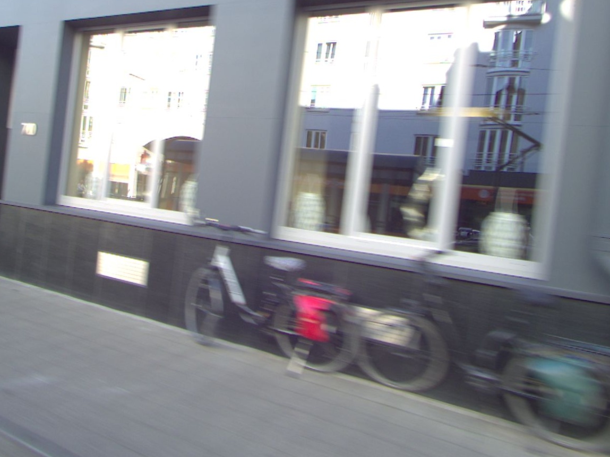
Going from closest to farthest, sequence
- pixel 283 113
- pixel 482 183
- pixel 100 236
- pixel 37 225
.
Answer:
pixel 283 113 → pixel 100 236 → pixel 37 225 → pixel 482 183

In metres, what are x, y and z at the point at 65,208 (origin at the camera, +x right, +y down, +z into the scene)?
(-3.08, -0.24, 6.41)

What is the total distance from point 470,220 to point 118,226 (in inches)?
559

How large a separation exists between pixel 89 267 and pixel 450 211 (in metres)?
4.07

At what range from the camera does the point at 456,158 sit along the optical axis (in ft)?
15.5

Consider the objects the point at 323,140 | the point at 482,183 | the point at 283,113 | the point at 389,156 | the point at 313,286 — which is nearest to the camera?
the point at 313,286

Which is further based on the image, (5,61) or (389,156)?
(389,156)

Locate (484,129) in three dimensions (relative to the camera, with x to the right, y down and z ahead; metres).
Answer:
(3.72, -2.01, 11.53)

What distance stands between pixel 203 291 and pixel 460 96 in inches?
116

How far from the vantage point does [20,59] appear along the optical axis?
659 centimetres

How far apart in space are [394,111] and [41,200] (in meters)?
6.93

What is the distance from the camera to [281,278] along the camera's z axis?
462 cm

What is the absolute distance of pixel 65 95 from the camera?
6.52 m

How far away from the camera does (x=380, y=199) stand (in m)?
12.8

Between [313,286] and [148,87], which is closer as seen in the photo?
[313,286]

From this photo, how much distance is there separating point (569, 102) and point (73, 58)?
5699 millimetres

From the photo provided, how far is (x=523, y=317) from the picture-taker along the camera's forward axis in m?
3.83

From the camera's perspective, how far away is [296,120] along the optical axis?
545cm

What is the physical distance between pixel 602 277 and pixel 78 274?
523 cm

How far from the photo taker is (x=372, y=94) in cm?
504

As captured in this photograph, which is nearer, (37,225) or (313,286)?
(313,286)

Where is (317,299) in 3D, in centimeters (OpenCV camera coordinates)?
(9, 57, 438)

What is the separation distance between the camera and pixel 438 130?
40.3ft
